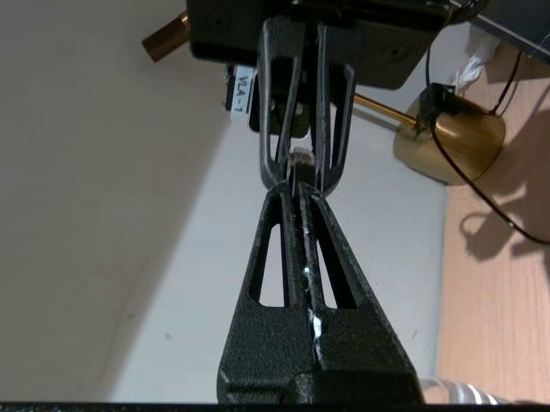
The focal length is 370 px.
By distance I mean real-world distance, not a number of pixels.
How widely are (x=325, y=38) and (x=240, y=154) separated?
409 mm

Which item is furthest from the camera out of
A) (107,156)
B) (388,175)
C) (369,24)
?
(388,175)

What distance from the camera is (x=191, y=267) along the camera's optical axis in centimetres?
46.8

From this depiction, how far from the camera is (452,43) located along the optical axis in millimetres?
761

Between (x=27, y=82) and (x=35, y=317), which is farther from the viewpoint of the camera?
(x=27, y=82)

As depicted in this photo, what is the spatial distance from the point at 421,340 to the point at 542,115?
13.56 inches

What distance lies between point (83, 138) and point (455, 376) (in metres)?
0.579

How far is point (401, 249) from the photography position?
1.913ft

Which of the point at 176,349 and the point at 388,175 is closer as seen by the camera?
the point at 176,349

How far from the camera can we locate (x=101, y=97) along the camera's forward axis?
0.519 meters

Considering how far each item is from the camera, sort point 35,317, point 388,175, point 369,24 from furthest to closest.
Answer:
1. point 388,175
2. point 35,317
3. point 369,24

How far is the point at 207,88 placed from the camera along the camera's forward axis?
1.924 ft

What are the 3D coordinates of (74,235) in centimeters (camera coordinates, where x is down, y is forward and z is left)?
(3.6, 43.9, 24.6)

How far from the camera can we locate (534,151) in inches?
19.18

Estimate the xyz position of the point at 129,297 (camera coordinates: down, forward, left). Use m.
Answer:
(0.110, 0.432, 0.175)

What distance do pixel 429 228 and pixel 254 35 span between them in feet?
1.723

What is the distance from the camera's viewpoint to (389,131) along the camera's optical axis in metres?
0.676

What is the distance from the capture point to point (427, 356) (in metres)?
0.525

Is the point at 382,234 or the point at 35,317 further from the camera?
the point at 382,234

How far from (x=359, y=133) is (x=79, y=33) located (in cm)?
47.4

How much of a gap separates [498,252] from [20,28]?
730mm

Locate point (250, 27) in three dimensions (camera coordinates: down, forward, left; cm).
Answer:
(-8.4, 17.4, 1.2)

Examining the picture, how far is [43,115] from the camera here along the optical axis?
481 millimetres
